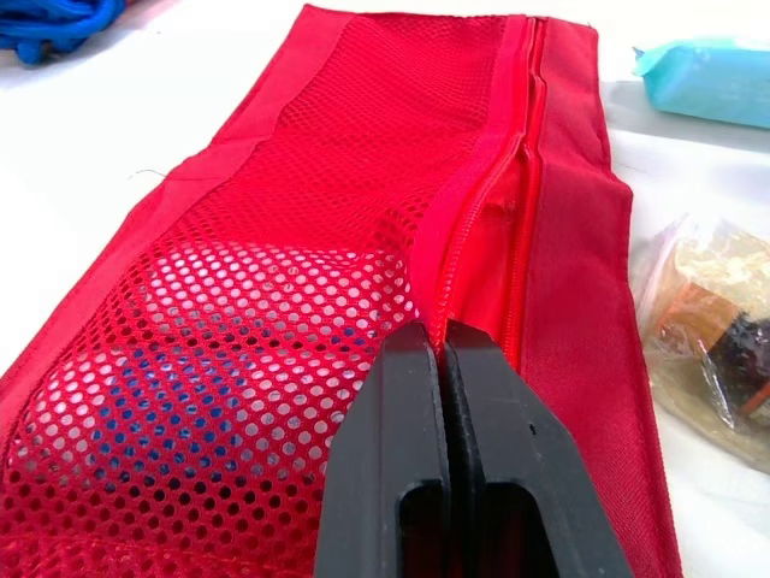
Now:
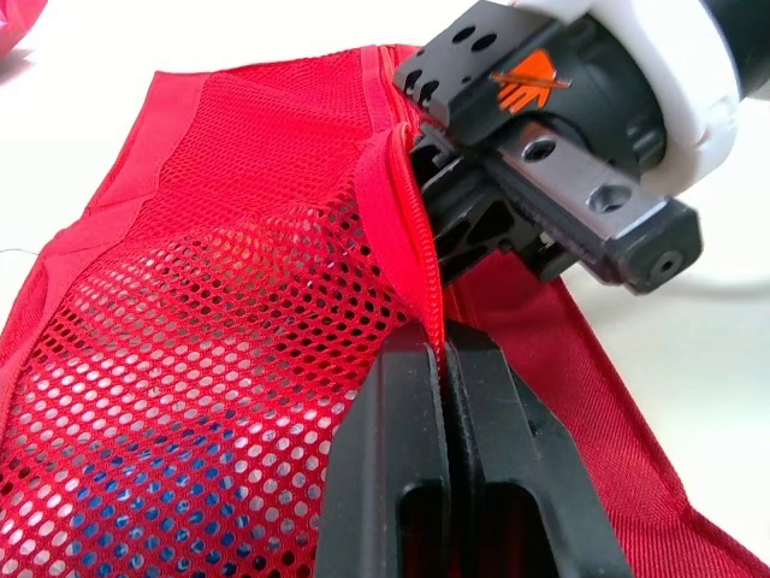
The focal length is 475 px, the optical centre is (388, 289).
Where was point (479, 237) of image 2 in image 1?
moved
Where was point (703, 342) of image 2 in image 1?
out of view
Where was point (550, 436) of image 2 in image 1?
on the gripper
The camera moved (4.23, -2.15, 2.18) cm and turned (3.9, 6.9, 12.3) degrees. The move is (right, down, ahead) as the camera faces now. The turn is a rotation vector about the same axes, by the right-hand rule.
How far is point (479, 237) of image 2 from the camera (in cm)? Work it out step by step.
Match in image 1: it moved, so can't triangulate
Depth ≈ 11.7 cm
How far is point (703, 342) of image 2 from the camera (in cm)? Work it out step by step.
Match in image 1: out of view, so can't triangulate
Depth ≈ 12.9 cm
